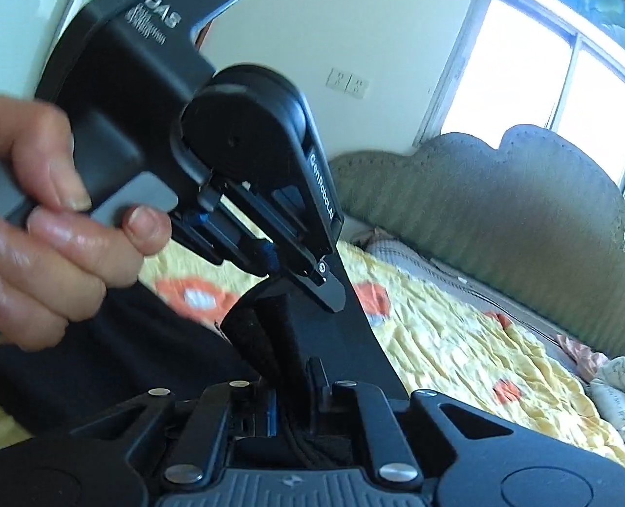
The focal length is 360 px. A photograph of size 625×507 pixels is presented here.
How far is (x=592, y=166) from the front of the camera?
1.286m

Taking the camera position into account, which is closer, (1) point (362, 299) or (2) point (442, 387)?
(2) point (442, 387)

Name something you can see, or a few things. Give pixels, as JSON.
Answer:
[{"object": "window", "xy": [554, 76]}, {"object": "pants", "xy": [334, 339]}]

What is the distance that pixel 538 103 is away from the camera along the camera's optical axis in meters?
1.378

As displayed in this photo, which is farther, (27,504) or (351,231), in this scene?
(351,231)

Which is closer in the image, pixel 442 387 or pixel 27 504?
pixel 27 504

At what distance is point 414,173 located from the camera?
145.6 cm

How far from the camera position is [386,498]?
4.8 centimetres

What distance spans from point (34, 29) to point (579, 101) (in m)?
2.211

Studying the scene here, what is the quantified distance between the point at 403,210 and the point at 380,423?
4.860 feet

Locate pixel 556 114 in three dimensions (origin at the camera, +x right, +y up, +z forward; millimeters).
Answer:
(1149, 672, 1355)

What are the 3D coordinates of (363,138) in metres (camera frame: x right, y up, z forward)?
(0.222, 0.496, 1.513)

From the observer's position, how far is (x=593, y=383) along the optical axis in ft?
2.383

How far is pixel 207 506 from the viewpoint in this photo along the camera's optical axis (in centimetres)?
4.4

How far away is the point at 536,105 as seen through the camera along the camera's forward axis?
4.535 feet

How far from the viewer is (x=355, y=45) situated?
1.436m

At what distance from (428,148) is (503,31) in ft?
2.528

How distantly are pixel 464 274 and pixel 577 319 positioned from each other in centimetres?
67.3
